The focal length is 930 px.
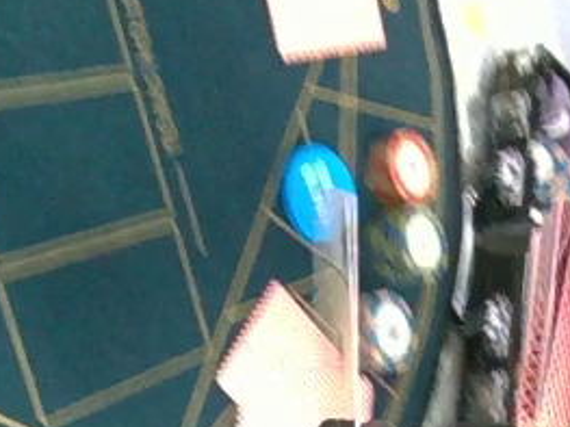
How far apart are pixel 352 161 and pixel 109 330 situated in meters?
0.182

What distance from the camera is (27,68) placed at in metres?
0.383

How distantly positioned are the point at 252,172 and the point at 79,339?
12.6 cm

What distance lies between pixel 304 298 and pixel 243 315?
42 mm

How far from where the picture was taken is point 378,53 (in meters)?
0.540

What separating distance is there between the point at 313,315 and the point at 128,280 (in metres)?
0.110

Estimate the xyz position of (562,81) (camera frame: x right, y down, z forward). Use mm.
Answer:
(187, -88, 624)

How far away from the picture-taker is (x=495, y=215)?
568 millimetres

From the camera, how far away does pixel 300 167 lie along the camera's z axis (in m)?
0.476

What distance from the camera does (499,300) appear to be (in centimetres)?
54.0

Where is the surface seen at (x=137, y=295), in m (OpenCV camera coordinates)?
(-0.061, 0.035, 0.400)

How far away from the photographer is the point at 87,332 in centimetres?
38.0

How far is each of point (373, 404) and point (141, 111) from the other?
0.644ft

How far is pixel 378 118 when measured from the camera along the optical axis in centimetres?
53.1

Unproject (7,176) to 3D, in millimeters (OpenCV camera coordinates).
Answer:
(-104, -13, 368)

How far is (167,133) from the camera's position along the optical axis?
0.426 meters

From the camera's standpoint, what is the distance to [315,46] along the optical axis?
505 mm

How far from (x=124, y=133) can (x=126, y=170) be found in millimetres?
16
